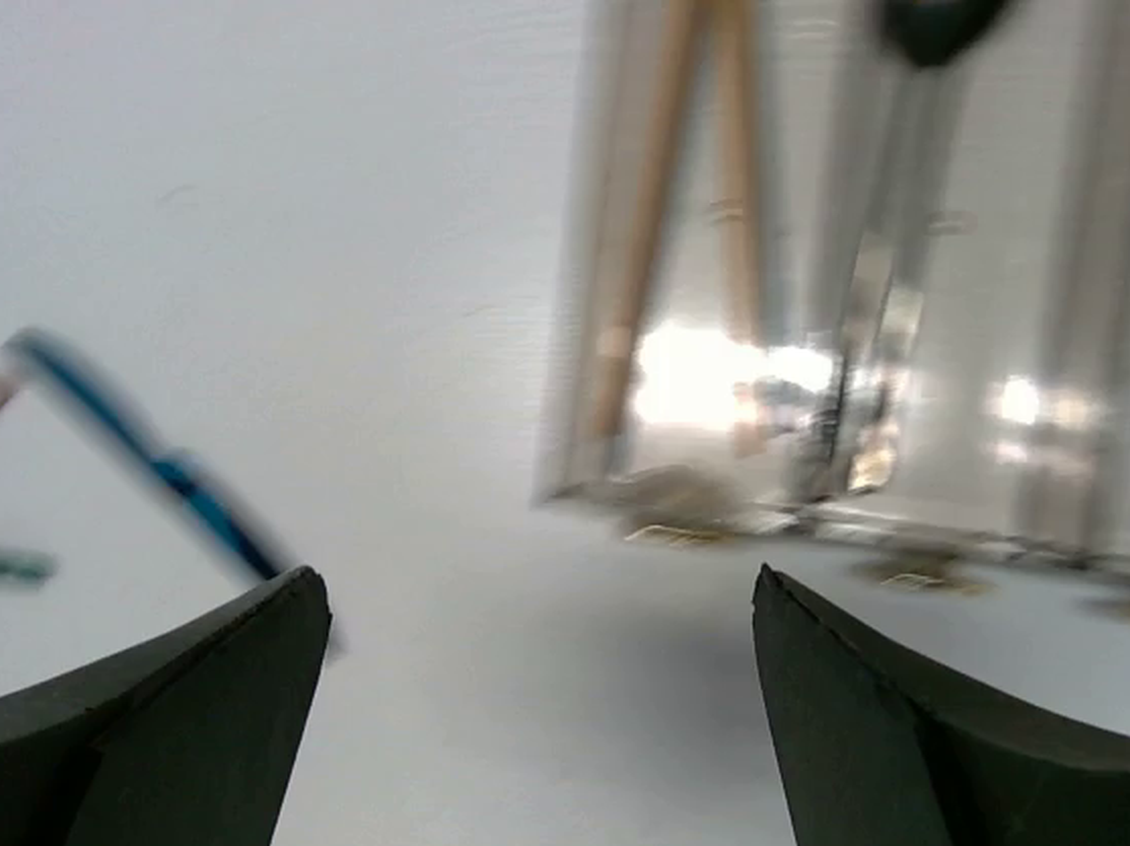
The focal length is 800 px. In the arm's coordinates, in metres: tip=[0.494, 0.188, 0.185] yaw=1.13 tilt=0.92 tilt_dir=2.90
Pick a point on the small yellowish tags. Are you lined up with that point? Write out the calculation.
Small yellowish tags: pixel (678, 532)
Going straight down, the gripper lands at: (663, 544)
Gap right in the image ≈ 0.006 m
Gap up in the image ≈ 0.005 m
Image right, in the arm's axes = (cos(yaw), sin(yaw)) = (cos(1.13), sin(1.13)) = (0.427, 0.904)
Image up, in the arm's axes = (-sin(yaw), cos(yaw)) = (-0.904, 0.427)
Move = gap right * image right + gap up * image up = 0.006 * (0.427, 0.904) + 0.005 * (-0.904, 0.427) = (-0.002, 0.008) m
New position = tip + move = (0.494, 0.188) + (-0.002, 0.008) = (0.492, 0.196) m
Distance to move = sqrt((-0.002)^2 + 0.008^2) = 0.008 m
Lined up (within 0.02 m)? 0.008 < 0.02, so yes
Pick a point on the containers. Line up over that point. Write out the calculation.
Containers: pixel (1060, 305)
Going straight down, the gripper lands at: (663, 544)
Gap right in the image ≈ 0.140 m
Gap up in the image ≈ 0.088 m
Image right, in the arm's axes = (cos(yaw), sin(yaw)) = (cos(1.13), sin(1.13)) = (0.427, 0.904)
Image up, in the arm's axes = (-sin(yaw), cos(yaw)) = (-0.904, 0.427)
Move = gap right * image right + gap up * image up = 0.140 * (0.427, 0.904) + 0.088 * (-0.904, 0.427) = (-0.020, 0.164) m
New position = tip + move = (0.494, 0.188) + (-0.020, 0.164) = (0.474, 0.352) m
Distance to move = sqrt((-0.020)^2 + 0.164^2) = 0.165 m
Lined up before the move (within 0.02 m)? 0.165 >= 0.02, so no
